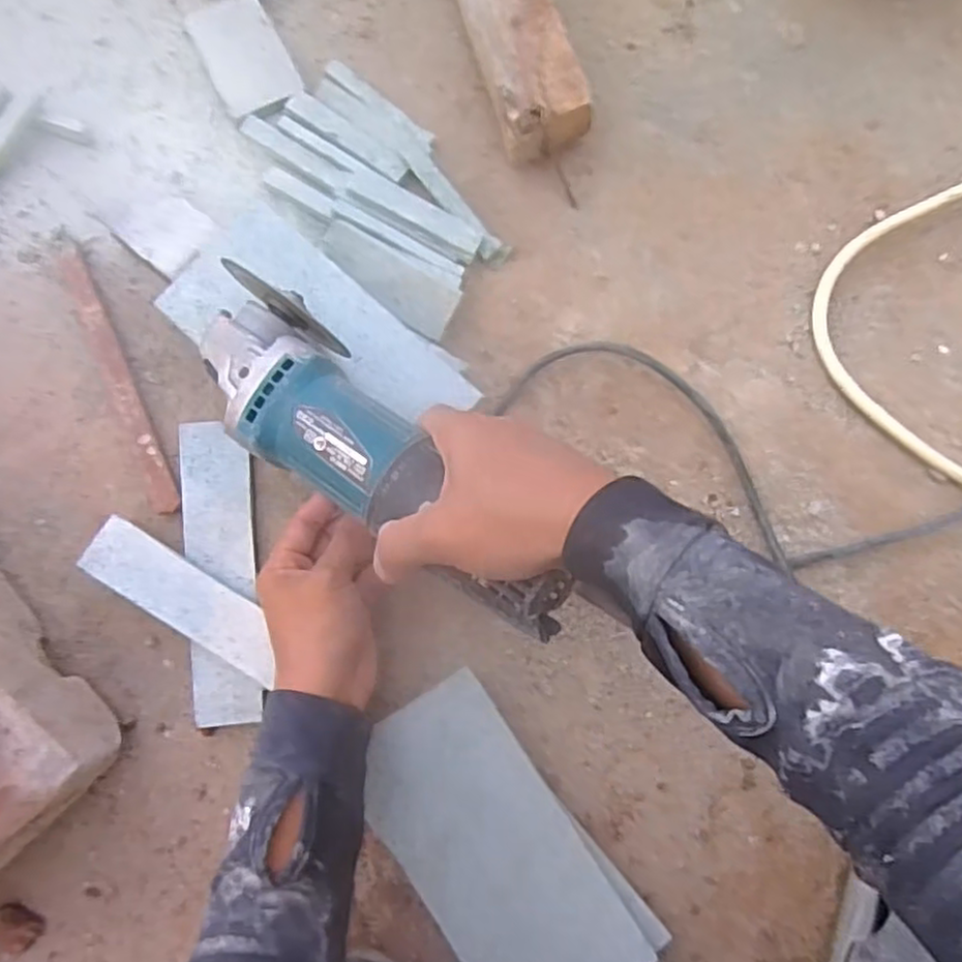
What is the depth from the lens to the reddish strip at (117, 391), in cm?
51.0
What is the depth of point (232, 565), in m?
0.475
